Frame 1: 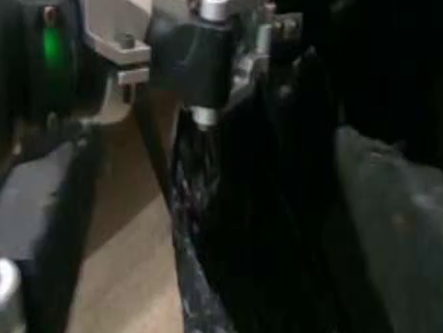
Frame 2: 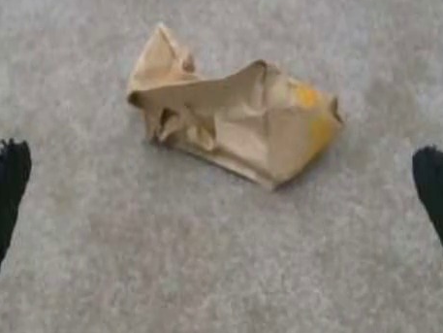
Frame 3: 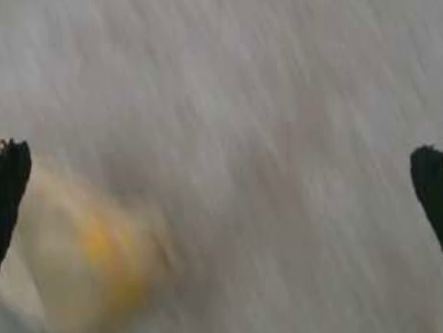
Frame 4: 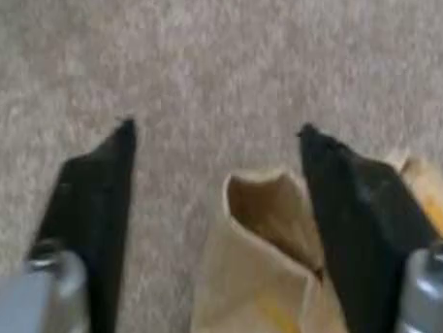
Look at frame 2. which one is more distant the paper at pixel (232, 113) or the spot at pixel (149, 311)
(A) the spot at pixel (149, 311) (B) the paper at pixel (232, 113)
B
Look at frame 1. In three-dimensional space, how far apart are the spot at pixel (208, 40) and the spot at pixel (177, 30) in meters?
0.014 meters
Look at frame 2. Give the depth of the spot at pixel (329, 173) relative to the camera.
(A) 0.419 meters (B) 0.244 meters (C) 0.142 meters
A
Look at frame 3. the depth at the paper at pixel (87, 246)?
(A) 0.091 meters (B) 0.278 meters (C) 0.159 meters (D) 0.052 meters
B
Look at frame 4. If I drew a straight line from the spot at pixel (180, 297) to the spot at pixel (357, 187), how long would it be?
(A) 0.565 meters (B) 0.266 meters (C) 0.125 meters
C
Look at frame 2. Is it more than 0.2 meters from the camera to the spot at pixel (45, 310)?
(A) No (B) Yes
B
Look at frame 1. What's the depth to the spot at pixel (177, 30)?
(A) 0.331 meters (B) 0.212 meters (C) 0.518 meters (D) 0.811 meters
B
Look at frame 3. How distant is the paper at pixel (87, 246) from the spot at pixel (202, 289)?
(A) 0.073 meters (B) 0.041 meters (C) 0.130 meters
A
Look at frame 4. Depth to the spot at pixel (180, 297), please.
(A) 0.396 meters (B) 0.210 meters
B
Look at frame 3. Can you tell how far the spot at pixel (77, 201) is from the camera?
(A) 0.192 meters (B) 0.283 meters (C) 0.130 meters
B
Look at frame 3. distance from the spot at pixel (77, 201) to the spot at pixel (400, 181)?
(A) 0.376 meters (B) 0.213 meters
B
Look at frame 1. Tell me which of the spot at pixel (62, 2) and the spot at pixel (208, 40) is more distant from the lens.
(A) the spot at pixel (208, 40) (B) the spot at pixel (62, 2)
A
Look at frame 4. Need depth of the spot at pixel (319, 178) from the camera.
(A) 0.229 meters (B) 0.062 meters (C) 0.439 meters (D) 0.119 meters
D
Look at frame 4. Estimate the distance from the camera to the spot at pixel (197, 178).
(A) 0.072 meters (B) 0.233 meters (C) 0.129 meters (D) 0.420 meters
B
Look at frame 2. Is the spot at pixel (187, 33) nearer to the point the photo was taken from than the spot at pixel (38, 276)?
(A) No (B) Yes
A
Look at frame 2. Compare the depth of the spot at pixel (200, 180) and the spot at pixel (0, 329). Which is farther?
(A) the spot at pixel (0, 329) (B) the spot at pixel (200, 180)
B
